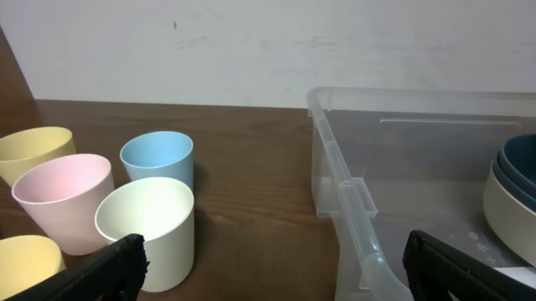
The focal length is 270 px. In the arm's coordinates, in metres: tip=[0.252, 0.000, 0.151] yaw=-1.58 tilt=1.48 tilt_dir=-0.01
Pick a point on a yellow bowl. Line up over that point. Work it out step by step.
Yellow bowl: at (30, 253)
Spot straight below the gripper: below the image
Gap right in the image ~ -0.173 m
Gap up in the image ~ 0.065 m
Image right, in the arm's axes = (cos(yaw), sin(yaw)) = (cos(-1.58), sin(-1.58)) = (-0.009, -1.000)
Image up, in the arm's axes = (-sin(yaw), cos(yaw)) = (1.000, -0.009)
Move = gap right * image right + gap up * image up = -0.173 * (-0.009, -1.000) + 0.065 * (1.000, -0.009) = (0.067, 0.172) m
New position = tip + move = (0.252, 0.000) + (0.067, 0.172) = (0.319, 0.172) m
Length of the move = sqrt(0.067**2 + 0.172**2) = 0.185 m
Lined up before moving (within 0.02 m)? 0.185 >= 0.02, so no
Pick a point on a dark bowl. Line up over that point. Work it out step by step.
Dark bowl: at (507, 183)
Spot straight below the gripper: below the image
Gap right in the image ~ 0.239 m
Gap up in the image ~ 0.148 m
Image right, in the arm's axes = (cos(yaw), sin(yaw)) = (cos(-1.58), sin(-1.58)) = (-0.009, -1.000)
Image up, in the arm's axes = (-sin(yaw), cos(yaw)) = (1.000, -0.009)
Move = gap right * image right + gap up * image up = 0.239 * (-0.009, -1.000) + 0.148 * (1.000, -0.009) = (0.146, -0.240) m
New position = tip + move = (0.252, 0.000) + (0.146, -0.240) = (0.398, -0.240) m
Length of the move = sqrt(0.146**2 + (-0.240)**2) = 0.281 m
Lined up before moving (within 0.02 m)? 0.281 >= 0.02, so no
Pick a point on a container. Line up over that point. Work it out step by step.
Container: at (408, 143)
Spot straight below the gripper: below the image
Gap right in the image ~ 0.185 m
Gap up in the image ~ 0.246 m
Image right, in the arm's axes = (cos(yaw), sin(yaw)) = (cos(-1.58), sin(-1.58)) = (-0.009, -1.000)
Image up, in the arm's axes = (-sin(yaw), cos(yaw)) = (1.000, -0.009)
Move = gap right * image right + gap up * image up = 0.185 * (-0.009, -1.000) + 0.246 * (1.000, -0.009) = (0.244, -0.187) m
New position = tip + move = (0.252, 0.000) + (0.244, -0.187) = (0.496, -0.187) m
Length of the move = sqrt(0.244**2 + (-0.187)**2) = 0.307 m
Lined up before moving (within 0.02 m)? 0.307 >= 0.02, so no
